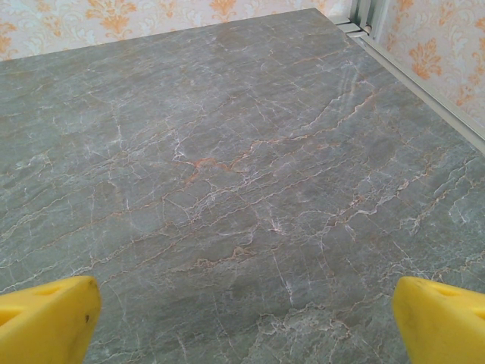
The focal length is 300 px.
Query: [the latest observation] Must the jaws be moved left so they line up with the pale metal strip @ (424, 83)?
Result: No
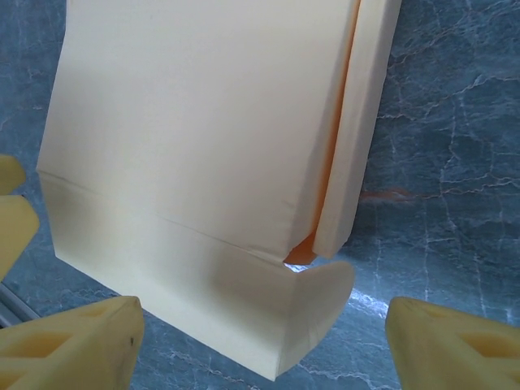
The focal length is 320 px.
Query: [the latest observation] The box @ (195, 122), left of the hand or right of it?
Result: Left
